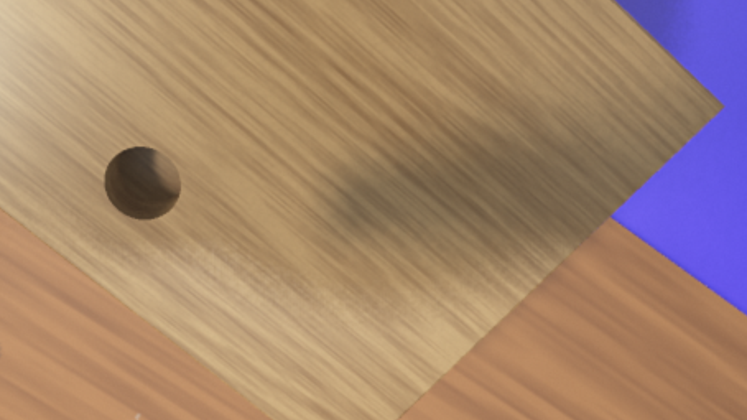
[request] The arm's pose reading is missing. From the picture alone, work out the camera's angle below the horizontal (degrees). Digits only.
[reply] 70
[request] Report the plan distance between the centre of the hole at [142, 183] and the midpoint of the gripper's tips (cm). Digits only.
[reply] 3.2
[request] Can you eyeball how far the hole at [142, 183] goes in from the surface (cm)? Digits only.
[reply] 0.9
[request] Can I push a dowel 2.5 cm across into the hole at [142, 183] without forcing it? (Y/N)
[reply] N
